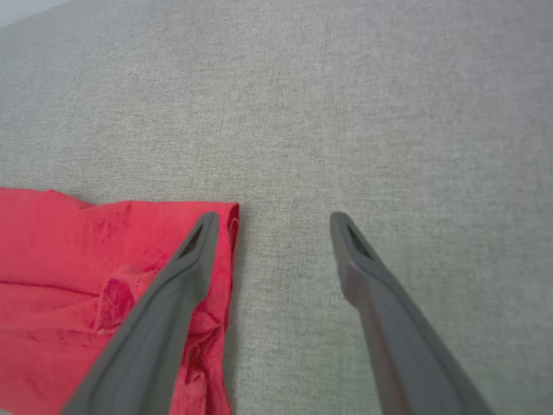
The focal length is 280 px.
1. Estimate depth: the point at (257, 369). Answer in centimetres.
I'd say 14.4 centimetres.
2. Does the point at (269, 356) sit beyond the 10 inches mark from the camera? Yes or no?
no
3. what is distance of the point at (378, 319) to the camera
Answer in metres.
About 0.072 metres from the camera.
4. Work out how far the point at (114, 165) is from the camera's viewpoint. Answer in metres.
It's about 0.201 metres away.
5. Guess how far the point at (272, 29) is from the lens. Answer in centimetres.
21.4 centimetres.
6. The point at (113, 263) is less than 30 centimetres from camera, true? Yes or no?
yes
